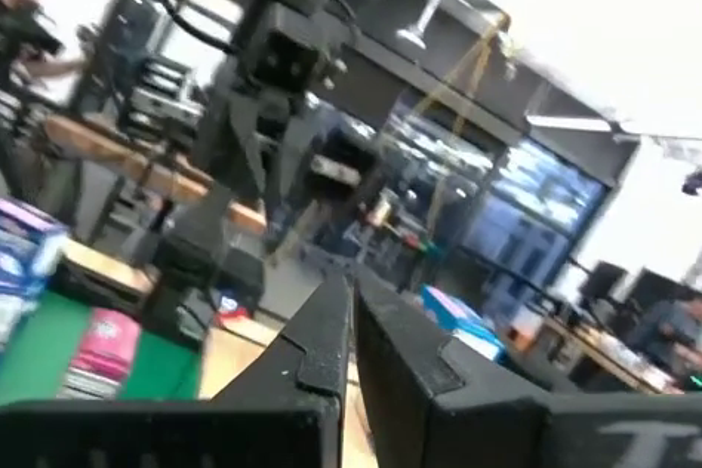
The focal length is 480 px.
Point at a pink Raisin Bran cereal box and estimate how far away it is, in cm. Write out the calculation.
Location: (101, 365)
Edge pixels: (78, 349), (129, 372)
Size in pixels = √((129 - 78)² + (372 - 349)²) = 56 px
True size ≈ 4.0 cm
Depth = focal length × true size / size in pixels = 480 × 4.0 / 56 = 34.3 cm
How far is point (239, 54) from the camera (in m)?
0.378
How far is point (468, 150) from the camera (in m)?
4.524
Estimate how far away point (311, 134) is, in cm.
34.4
